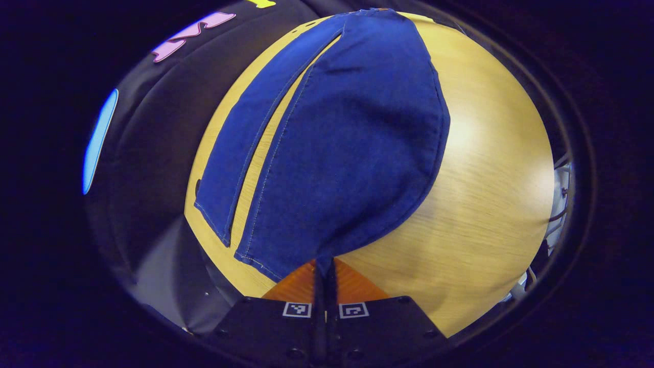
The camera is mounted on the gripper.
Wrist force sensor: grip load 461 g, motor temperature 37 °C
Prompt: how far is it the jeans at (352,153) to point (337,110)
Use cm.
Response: They're about 6.7 centimeters apart.

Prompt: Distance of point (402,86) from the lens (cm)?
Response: Looks like 13.6 centimeters.

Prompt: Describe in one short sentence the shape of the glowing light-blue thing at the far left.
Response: It is a long, narrow oval.

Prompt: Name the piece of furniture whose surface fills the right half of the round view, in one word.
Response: Table

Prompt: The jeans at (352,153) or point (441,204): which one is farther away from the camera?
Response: The jeans at (352,153) is the more distant one.

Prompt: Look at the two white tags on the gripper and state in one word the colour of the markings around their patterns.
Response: Black

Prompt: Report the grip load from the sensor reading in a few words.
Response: The grip load is 461 g.

